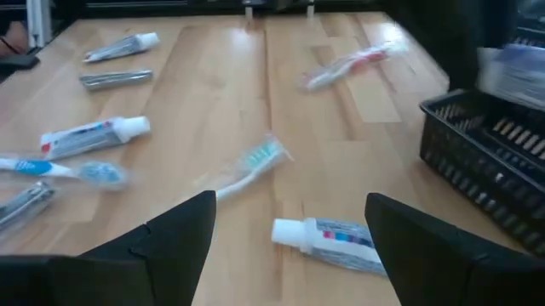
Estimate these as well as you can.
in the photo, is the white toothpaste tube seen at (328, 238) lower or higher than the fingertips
Lower.
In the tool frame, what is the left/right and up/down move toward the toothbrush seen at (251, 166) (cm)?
3 cm left / 3 cm down.
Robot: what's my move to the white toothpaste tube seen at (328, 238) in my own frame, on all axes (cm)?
3 cm right / 5 cm down / 5 cm forward.
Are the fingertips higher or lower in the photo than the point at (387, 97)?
Lower.
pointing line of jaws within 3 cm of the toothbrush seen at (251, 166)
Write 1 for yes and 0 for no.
0
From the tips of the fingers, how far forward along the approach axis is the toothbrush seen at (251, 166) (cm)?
11 cm.
